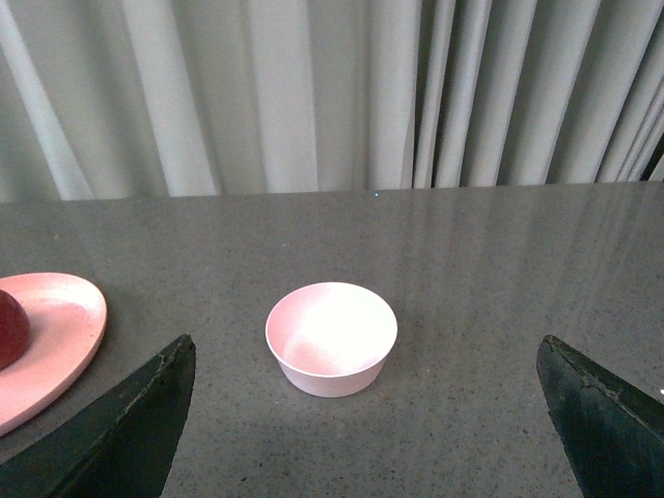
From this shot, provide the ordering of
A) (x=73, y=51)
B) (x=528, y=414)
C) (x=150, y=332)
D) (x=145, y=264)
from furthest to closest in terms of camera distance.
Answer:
(x=73, y=51) → (x=145, y=264) → (x=150, y=332) → (x=528, y=414)

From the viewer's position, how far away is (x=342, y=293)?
44.0 centimetres

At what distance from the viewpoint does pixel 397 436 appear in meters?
0.338

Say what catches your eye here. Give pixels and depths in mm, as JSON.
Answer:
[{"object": "bowl", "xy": [332, 336], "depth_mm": 438}]

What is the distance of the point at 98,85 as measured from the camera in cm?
63.9

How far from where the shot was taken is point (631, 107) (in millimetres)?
662

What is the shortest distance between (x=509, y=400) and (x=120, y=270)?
48.5cm

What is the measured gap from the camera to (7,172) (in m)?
0.704

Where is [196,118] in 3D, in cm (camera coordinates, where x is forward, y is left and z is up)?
(65.8, 21.7, 21.6)

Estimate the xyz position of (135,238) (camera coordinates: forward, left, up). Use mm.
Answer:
(614, 294, 24)

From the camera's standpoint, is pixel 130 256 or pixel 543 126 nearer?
pixel 130 256

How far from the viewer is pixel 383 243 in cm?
59.6

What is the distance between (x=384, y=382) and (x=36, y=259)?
1.655 feet

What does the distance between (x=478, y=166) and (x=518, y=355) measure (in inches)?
15.98

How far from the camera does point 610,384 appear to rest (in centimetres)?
7.9

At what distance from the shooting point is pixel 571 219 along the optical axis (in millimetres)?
657

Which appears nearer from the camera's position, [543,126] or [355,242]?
[355,242]

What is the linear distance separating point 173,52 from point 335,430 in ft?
1.823
